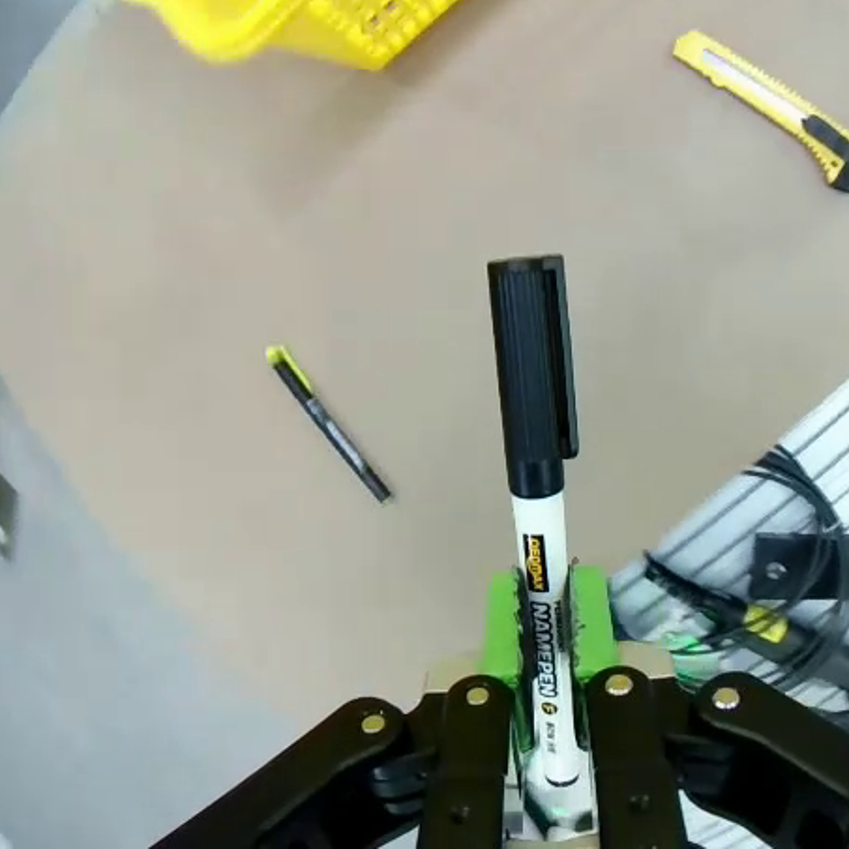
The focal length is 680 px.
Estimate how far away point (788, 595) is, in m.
0.554
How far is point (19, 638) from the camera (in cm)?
178.2
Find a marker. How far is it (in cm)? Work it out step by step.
Location: (280, 360)
Edges: (272, 347), (382, 501)
Size in pixels = sqrt((382 - 272)^2 + (501 - 347)^2) = 189 px
Real size ≈ 13.2 cm
Depth = focal length * real size / size in pixels = 680 * 13.2 / 189 = 47.5 cm
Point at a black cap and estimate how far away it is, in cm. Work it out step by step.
Location: (531, 325)
Edges: (525, 259), (544, 496)
Size in pixels = sqrt((544 - 525)^2 + (496 - 259)^2) = 238 px
Real size ≈ 4.7 cm
Depth = focal length * real size / size in pixels = 680 * 4.7 / 238 = 13.4 cm
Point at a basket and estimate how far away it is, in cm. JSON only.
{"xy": [351, 6], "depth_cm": 28.8}
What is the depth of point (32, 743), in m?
1.898
